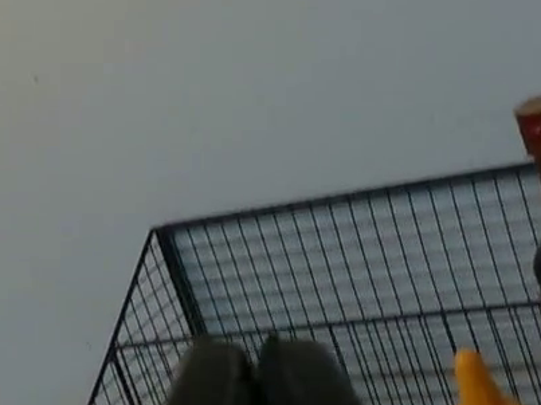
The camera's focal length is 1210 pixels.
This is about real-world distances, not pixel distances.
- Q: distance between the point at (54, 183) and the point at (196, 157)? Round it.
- 10 centimeters
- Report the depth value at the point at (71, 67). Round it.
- 71 centimeters
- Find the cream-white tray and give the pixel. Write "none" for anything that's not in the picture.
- none
